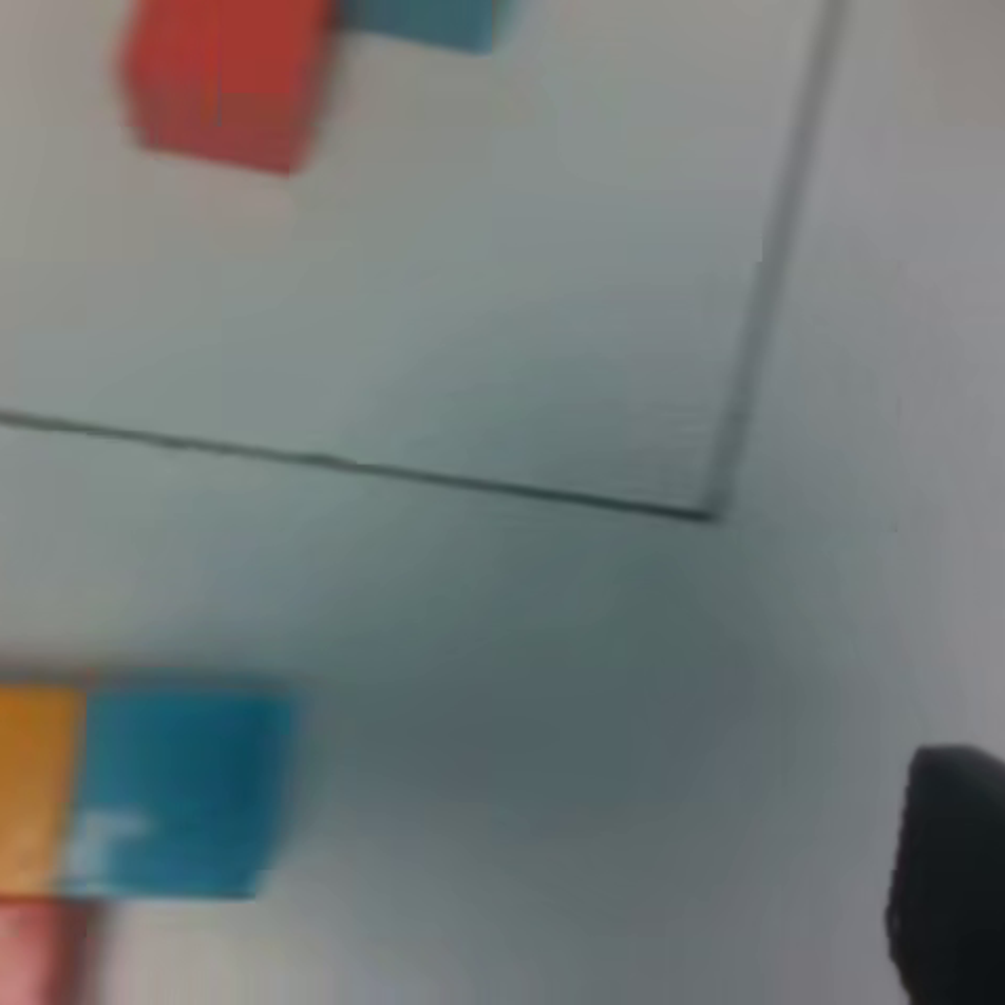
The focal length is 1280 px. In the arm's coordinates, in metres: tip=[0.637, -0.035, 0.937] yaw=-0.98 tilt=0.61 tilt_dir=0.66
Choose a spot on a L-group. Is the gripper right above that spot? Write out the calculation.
L-group: at (85, 794)
Going straight down, the gripper lands at: (386, 796)
Error right in the image ≈ -0.059 m
Error up in the image ≈ 0.001 m
Image right, in the arm's axes = (cos(yaw), sin(yaw)) = (cos(-0.98), sin(-0.98)) = (0.557, -0.830)
Image up, in the arm's axes = (-sin(yaw), cos(yaw)) = (0.830, 0.557)
Move = error right × image right + error up × image up = -0.059 × (0.557, -0.830) + 0.001 × (0.830, 0.557) = (-0.032, 0.050) m
Target = tip + move = (0.637, -0.035) + (-0.032, 0.050) = (0.605, 0.015) m
Length of the move = √((-0.032)² + 0.050²) = 0.059 m
Lined up (within 0.02 m)? 0.059 ≥ 0.02, so no
